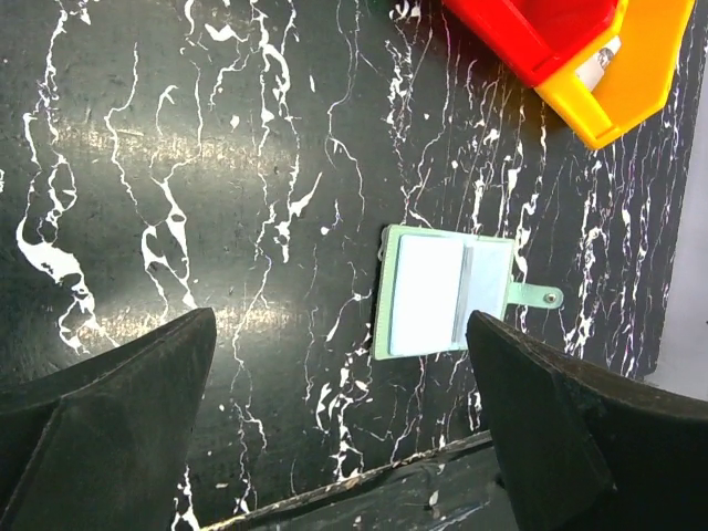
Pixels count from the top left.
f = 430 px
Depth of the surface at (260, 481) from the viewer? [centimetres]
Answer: I'd say 29.8 centimetres.
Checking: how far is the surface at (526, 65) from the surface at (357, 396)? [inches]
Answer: It comes to 11.6 inches.
